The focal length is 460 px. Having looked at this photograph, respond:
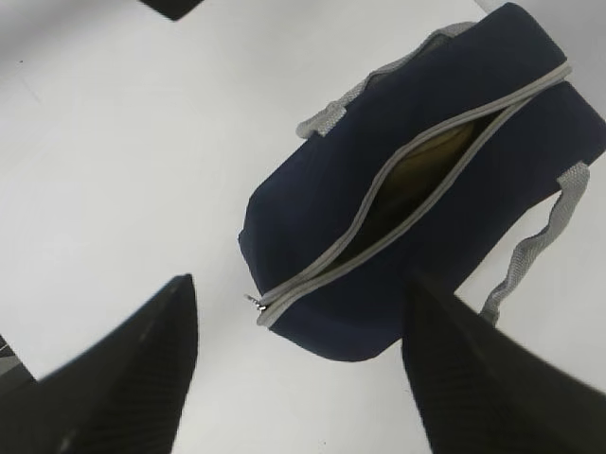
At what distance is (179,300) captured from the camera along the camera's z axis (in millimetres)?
102

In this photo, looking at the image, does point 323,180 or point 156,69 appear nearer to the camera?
point 323,180

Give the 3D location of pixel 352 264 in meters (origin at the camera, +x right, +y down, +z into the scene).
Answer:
(0.024, 0.028, 0.236)

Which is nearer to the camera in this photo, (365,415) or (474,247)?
(474,247)

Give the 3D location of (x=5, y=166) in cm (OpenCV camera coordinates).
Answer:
(-29.0, -4.1, 45.3)

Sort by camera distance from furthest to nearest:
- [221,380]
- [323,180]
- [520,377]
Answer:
[221,380] → [323,180] → [520,377]

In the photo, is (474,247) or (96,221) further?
(96,221)

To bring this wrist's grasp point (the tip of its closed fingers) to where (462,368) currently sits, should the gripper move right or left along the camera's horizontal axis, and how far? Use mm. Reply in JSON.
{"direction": "right", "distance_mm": 30}

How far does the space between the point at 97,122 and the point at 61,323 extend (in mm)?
196

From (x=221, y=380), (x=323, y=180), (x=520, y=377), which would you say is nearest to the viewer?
(x=520, y=377)

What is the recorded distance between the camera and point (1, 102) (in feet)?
1.53

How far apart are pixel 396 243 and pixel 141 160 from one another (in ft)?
1.02

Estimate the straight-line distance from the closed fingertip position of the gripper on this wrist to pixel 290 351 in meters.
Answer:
0.33

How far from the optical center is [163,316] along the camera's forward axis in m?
0.10

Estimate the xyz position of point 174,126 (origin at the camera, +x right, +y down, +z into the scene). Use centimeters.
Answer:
(-13.2, -8.4, 47.1)

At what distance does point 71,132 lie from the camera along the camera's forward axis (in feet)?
1.52

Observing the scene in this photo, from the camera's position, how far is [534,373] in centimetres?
7.5

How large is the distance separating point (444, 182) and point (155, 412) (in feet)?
0.65

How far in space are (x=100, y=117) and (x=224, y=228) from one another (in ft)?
0.55

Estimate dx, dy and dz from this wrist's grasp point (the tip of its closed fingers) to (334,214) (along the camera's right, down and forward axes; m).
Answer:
(0.016, -0.023, 0.120)

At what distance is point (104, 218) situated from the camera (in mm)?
449

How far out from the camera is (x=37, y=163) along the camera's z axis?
0.46 metres

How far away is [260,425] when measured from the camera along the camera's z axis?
420 mm

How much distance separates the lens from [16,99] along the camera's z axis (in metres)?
0.47

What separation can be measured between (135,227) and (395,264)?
297mm

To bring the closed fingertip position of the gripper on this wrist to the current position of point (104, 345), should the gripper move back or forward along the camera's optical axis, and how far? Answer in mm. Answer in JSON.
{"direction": "back", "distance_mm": 36}

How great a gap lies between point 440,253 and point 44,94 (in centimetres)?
42.5
